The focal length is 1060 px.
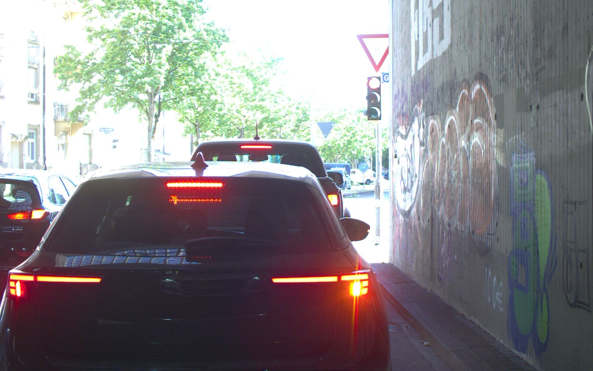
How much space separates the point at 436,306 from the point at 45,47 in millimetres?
51770

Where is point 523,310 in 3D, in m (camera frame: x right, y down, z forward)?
(1.73, 0.96, 8.00)

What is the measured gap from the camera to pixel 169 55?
53854 millimetres

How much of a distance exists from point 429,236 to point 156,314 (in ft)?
28.7

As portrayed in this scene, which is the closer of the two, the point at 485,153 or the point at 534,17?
the point at 534,17

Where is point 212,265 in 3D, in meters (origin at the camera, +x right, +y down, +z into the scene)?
(-0.34, 0.34, 4.39)

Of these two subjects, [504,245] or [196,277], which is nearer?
[196,277]

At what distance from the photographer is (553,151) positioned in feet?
23.4

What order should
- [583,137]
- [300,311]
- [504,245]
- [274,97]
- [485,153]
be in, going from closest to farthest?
[300,311] < [583,137] < [504,245] < [485,153] < [274,97]

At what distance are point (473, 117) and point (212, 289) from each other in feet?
20.3

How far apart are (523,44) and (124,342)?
4.65 m

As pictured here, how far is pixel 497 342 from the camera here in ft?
28.2

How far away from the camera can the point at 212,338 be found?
431 cm

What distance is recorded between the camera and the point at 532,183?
25.2 feet

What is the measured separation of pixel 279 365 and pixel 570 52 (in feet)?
11.3

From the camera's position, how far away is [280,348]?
14.6 ft

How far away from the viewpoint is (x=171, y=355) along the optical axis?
4226 mm

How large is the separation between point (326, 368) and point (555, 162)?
11.0ft

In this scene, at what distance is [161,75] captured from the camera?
5401 centimetres

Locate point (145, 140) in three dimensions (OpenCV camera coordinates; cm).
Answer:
(-1074, -292, 7621)

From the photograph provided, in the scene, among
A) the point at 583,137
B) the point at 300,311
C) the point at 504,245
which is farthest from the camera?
the point at 504,245

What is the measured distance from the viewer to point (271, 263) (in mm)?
4448

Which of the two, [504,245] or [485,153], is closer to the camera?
[504,245]
